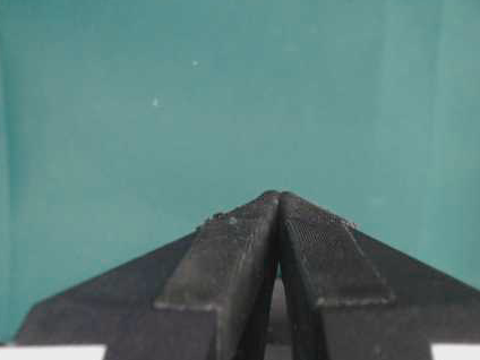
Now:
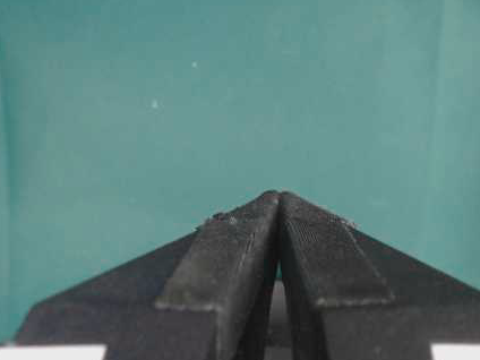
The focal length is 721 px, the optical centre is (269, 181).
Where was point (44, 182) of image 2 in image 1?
[44, 181]
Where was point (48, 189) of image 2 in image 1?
[48, 188]
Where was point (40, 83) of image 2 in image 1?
[40, 82]
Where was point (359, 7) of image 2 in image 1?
[359, 6]
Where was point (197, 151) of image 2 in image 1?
[197, 150]
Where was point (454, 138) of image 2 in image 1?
[454, 138]
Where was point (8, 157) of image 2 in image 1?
[8, 156]
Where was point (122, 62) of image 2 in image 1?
[123, 62]
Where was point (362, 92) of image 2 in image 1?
[362, 91]
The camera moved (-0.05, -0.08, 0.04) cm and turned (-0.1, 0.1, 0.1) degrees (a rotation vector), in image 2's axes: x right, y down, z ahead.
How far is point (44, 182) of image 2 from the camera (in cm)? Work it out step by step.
Same point in image 1: (44, 181)
Lens distortion: small
Corrected for the turn = (44, 181) rotated by (0.1, -0.1, -0.1) degrees = (43, 180)
Disparity in y = 180 − 182 = -2 px, too small to triangulate
Depth ≈ 26.6 cm
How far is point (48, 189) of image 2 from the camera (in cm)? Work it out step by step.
Same point in image 1: (48, 188)
Lens distortion: small
Corrected for the turn = (48, 188) rotated by (0.1, -0.1, -0.1) degrees = (47, 187)
Disparity in y = 187 − 189 = -2 px, too small to triangulate
Depth ≈ 26.7 cm
